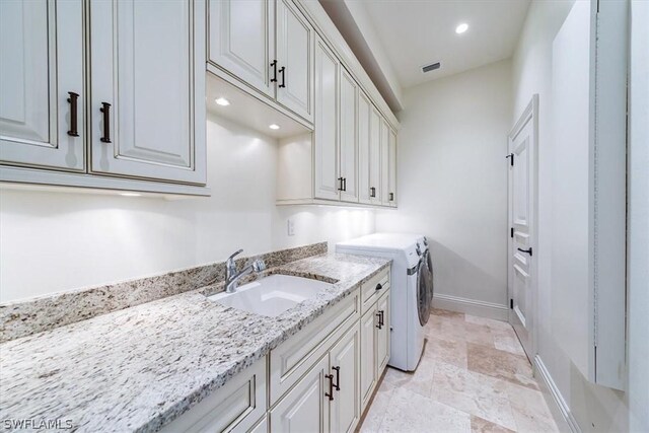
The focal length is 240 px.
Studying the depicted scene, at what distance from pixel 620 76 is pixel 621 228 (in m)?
0.56

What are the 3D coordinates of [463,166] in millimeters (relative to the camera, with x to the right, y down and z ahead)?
(1726, -615, 3016)

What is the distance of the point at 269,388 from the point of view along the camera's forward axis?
74 cm

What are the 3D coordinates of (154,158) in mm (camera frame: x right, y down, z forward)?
(-520, -177, 746)

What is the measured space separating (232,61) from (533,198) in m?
2.31

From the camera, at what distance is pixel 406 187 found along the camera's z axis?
11.0ft

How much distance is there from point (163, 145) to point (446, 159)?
316 centimetres

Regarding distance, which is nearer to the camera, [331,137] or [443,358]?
[331,137]

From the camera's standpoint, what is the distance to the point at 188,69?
830 millimetres

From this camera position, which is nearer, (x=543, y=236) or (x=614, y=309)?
(x=614, y=309)

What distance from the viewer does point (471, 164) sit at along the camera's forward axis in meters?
2.97

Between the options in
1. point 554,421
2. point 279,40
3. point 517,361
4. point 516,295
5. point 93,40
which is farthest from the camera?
point 516,295

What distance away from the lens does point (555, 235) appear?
125 cm

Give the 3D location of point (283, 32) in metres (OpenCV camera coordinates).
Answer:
(-0.21, -0.94, 1.25)

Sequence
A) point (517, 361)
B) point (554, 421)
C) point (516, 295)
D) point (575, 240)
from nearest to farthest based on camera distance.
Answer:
point (575, 240) < point (554, 421) < point (517, 361) < point (516, 295)

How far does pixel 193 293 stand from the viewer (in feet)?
3.58

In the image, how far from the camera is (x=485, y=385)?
1785 mm

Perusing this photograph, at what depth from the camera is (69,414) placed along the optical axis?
436 mm

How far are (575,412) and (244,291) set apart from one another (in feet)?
6.08

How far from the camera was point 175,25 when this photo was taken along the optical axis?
80cm

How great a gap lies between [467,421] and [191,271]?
6.00ft

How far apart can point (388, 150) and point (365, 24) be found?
1.31 metres

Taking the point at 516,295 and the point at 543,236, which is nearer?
the point at 543,236
